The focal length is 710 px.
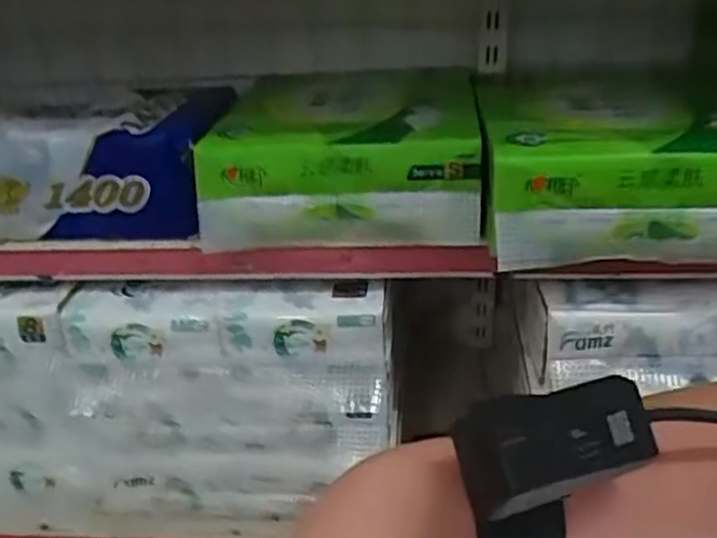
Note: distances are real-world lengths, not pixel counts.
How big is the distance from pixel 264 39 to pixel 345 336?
599 millimetres

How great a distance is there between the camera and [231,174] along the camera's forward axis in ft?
2.175

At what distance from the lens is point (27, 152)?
2.282 ft

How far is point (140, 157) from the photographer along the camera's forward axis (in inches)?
26.67

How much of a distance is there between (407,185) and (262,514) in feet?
1.341

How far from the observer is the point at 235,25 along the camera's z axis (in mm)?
1105

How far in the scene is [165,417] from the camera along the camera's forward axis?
739 mm

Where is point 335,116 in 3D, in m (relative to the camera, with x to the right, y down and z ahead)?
(-0.024, -0.157, 0.734)

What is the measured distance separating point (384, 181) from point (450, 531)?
0.431 metres

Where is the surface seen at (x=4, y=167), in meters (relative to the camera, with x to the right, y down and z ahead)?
(-0.350, -0.100, 0.704)

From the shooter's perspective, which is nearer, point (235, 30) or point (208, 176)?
point (208, 176)

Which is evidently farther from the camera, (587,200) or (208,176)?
(208,176)

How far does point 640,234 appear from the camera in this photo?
24.16 inches

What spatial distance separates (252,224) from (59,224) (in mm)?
207

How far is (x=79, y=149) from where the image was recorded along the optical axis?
0.685 m

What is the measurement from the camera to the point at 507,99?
33.80 inches

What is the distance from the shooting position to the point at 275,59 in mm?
1116

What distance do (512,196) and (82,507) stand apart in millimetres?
584

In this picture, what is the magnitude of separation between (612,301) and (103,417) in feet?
1.753

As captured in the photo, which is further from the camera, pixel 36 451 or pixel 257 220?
pixel 36 451

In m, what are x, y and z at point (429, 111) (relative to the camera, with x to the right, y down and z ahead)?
(0.069, -0.153, 0.690)

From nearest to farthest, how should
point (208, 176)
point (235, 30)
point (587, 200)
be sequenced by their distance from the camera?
1. point (587, 200)
2. point (208, 176)
3. point (235, 30)

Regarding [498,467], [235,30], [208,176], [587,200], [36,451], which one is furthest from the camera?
[235,30]
